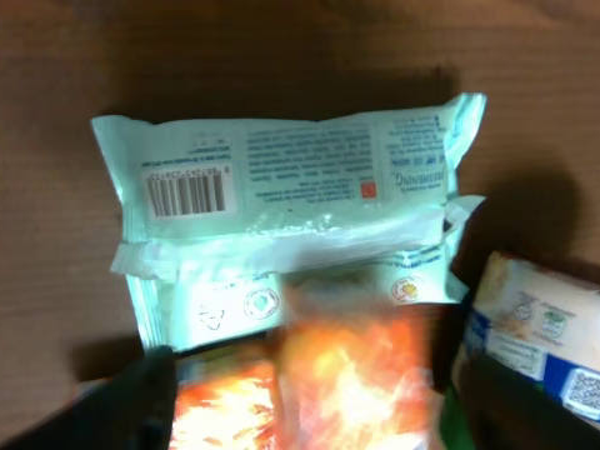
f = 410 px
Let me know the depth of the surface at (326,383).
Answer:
Depth: 0.140 meters.
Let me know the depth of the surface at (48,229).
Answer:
Depth: 0.142 meters.
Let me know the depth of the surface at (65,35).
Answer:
Depth: 0.130 meters.
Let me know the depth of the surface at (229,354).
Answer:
Depth: 0.147 meters.
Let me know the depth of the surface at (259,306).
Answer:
Depth: 0.143 meters.
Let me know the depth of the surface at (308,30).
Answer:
Depth: 0.143 meters.
